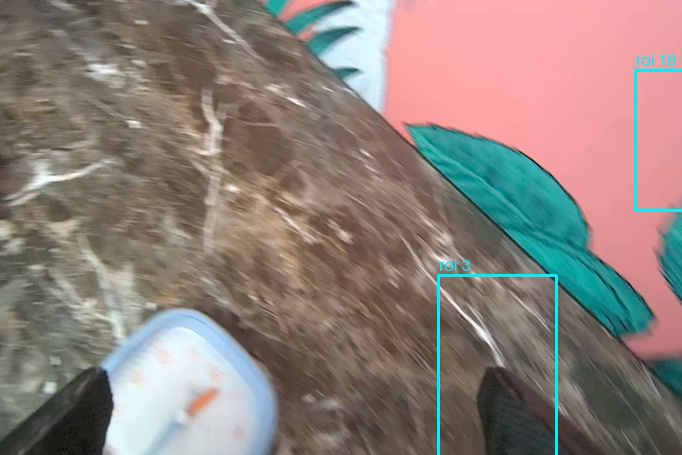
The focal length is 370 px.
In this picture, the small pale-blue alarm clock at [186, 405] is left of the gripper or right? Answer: Should be left.
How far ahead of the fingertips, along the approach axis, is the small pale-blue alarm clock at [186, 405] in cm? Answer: 5.7 cm from the fingertips.
